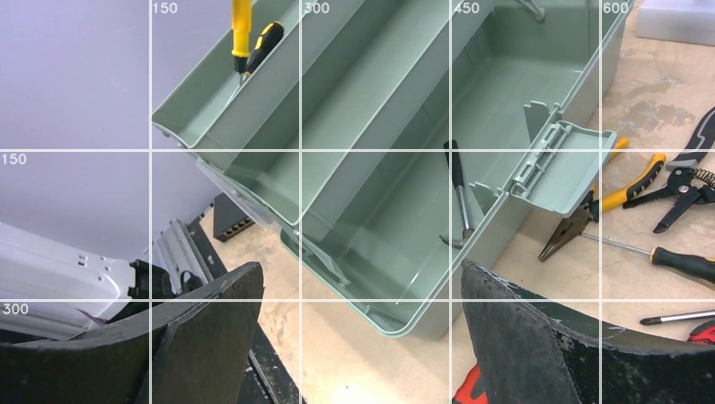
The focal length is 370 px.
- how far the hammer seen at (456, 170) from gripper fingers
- It measures 362mm.
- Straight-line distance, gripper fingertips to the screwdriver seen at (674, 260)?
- Distance is 321mm.
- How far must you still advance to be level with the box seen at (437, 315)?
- The box seen at (437, 315): 81mm.
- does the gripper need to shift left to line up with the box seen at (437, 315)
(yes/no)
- no
